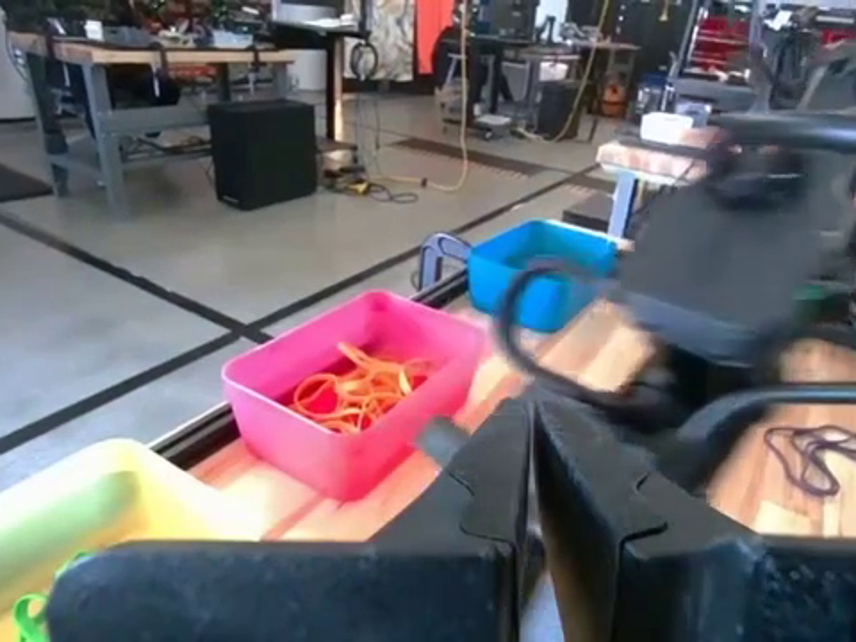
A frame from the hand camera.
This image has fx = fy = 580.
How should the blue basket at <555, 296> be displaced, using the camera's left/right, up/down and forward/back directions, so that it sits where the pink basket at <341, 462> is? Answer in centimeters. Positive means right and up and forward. (-16.7, -11.8, -24.4)
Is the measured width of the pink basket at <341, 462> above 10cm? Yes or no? Yes.
